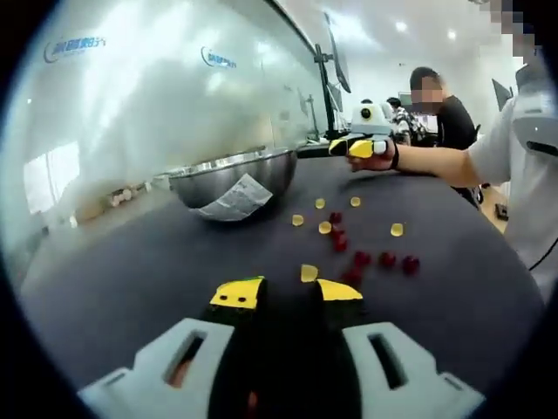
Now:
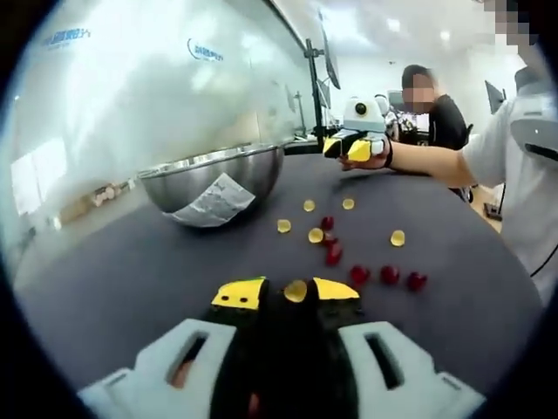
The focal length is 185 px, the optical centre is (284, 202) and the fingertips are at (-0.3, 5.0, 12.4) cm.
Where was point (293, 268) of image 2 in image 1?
[304, 255]
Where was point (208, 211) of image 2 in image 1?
[232, 206]
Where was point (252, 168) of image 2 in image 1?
[269, 170]
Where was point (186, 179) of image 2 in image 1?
[212, 179]
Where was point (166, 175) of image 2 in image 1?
[192, 175]
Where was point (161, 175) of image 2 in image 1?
[188, 176]
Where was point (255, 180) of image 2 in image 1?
[272, 180]
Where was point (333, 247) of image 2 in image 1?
[340, 237]
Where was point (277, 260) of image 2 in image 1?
[290, 249]
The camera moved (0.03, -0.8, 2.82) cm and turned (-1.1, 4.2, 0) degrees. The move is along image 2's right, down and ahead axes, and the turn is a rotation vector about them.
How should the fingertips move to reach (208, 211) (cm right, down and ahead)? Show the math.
Same point in image 1: (232, 206)
Lens distortion: small
Corrected for the turn = (232, 206) rotated by (1.1, -4.2, 0) degrees = (217, 202)
Parallax in x = 217 − 208 = 9 px, too small to triangulate
Depth by eye ≈ 17.4 cm
Right of the camera ≈ -7.5 cm
Down from the camera ≈ 0.9 cm
From the fingertips = (right, down, depth) − fingertips = (-7.5, 0.9, 17.4) − (-0.3, 5.0, 12.4) = (-7.2, -4.1, 5.0) cm
Between the fingers? no
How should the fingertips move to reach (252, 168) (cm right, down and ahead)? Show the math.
Same point in image 1: (269, 170)
Lens distortion: small
Corrected for the turn = (269, 170) rotated by (1.1, -4.2, 0) degrees = (255, 166)
Parallax in x = 255 − 252 = 3 px, too small to triangulate
Depth by eye ≈ 17.4 cm
Right of the camera = (x − centre x) × depth / focal length = (252 − 284) × 17.4 / 185 = -3.0 cm
Down from the camera = (y − centre y) × depth / focal length = (168 − 202) × 17.4 / 185 = -3.2 cm
From the fingertips = (right, down, depth) − fingertips = (-3.0, -3.2, 17.4) − (-0.3, 5.0, 12.4) = (-2.7, -8.2, 5.0) cm
Between the fingers? no
